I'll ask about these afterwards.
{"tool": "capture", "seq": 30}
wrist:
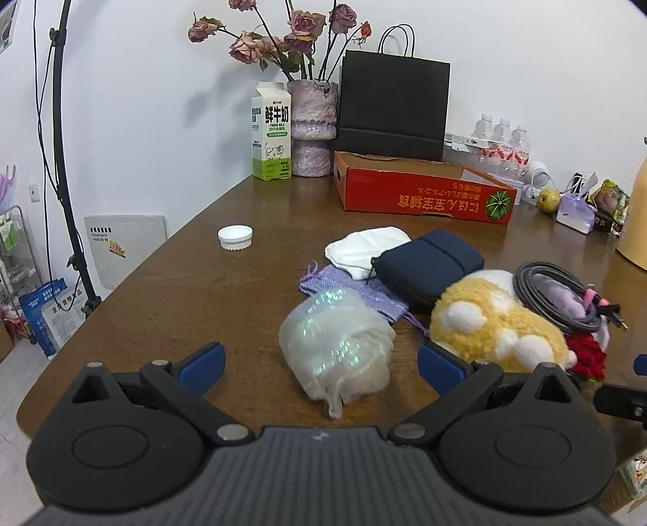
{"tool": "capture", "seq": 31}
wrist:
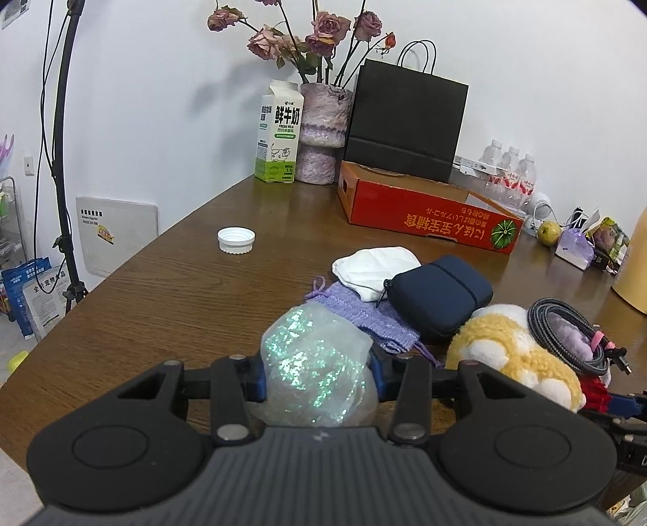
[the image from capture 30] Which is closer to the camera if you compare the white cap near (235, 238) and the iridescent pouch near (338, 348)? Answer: The iridescent pouch.
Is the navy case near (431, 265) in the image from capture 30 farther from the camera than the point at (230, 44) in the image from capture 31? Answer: No.
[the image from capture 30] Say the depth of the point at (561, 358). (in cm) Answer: 13.3 centimeters.
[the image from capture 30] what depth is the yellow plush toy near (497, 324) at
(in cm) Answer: 16.1 centimeters.
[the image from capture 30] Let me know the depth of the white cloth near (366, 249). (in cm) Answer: 31.9 centimeters.
